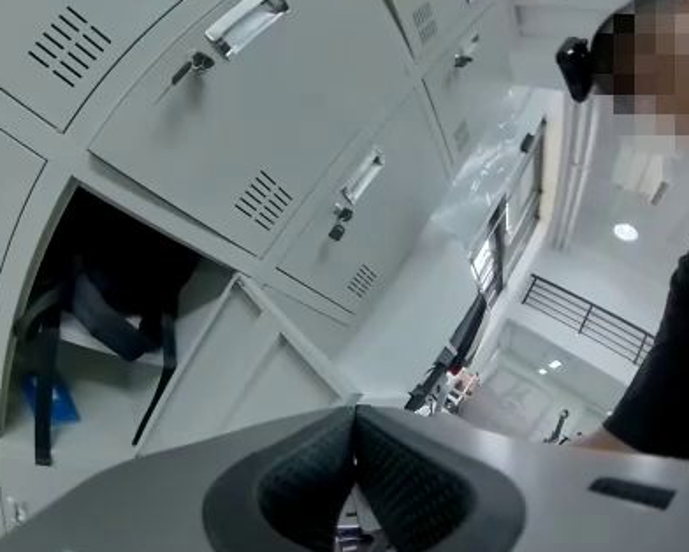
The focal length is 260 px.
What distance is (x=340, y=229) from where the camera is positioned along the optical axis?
424 millimetres

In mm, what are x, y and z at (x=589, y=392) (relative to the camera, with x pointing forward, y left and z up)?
(4109, -5244, -2485)

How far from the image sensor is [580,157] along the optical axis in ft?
10.726

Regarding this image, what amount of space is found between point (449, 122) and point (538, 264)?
644.1 centimetres

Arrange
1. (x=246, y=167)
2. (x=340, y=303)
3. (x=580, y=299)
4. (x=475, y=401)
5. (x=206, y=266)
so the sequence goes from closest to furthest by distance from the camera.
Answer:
(x=246, y=167) → (x=206, y=266) → (x=340, y=303) → (x=475, y=401) → (x=580, y=299)

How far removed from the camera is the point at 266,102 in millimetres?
289

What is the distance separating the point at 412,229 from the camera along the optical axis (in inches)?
24.18

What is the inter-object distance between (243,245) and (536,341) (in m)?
6.617

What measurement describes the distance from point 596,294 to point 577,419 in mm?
2760

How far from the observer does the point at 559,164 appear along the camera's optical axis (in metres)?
3.492

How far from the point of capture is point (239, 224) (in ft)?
1.116

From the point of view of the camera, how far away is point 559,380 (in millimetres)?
4607

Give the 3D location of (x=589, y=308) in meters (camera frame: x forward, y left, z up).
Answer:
(4.477, -5.340, -0.677)

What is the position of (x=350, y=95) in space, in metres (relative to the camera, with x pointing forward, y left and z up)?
(0.359, -0.008, 0.274)

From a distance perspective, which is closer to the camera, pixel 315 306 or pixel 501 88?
pixel 315 306

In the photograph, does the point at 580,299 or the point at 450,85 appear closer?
the point at 450,85

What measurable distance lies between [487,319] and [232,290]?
8.666 feet

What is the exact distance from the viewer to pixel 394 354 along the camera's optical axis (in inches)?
28.56

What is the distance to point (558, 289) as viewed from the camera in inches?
195.62

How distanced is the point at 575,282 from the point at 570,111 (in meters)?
3.740

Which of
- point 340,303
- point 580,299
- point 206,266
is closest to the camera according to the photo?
point 206,266

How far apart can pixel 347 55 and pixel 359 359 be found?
0.622 meters
